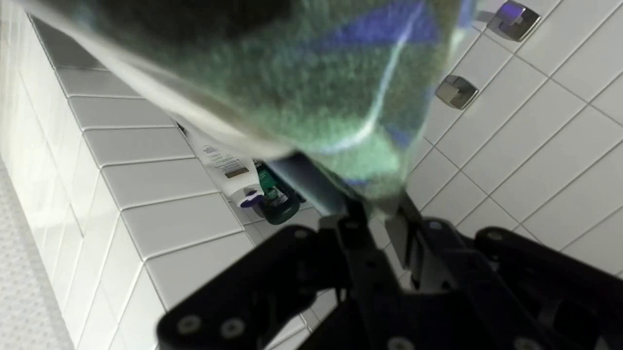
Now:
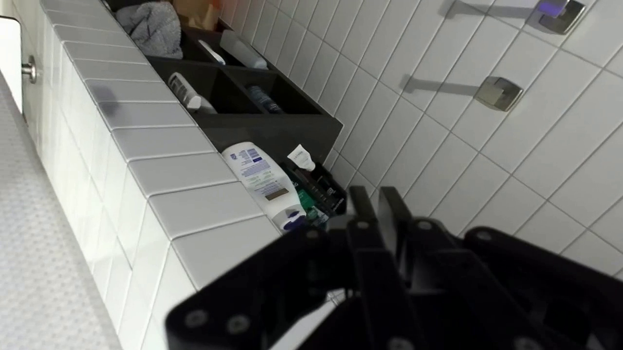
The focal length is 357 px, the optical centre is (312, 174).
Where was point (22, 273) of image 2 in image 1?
out of view
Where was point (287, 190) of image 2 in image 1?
[247, 169]
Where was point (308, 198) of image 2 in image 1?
[269, 178]
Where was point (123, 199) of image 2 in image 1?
[77, 167]
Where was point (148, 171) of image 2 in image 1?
[103, 141]
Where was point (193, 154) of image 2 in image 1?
[152, 128]
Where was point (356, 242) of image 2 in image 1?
on the gripper
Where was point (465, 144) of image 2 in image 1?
[422, 138]
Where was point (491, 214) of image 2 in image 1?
[440, 205]
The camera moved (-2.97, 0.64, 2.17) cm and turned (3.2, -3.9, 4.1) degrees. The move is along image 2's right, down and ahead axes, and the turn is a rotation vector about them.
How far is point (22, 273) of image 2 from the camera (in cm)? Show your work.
In image 1: out of view, so can't triangulate
Estimated depth ≈ 32.6 cm
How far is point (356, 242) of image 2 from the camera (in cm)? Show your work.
In image 1: it moves with the camera, so can't triangulate
Estimated depth ≈ 11.7 cm
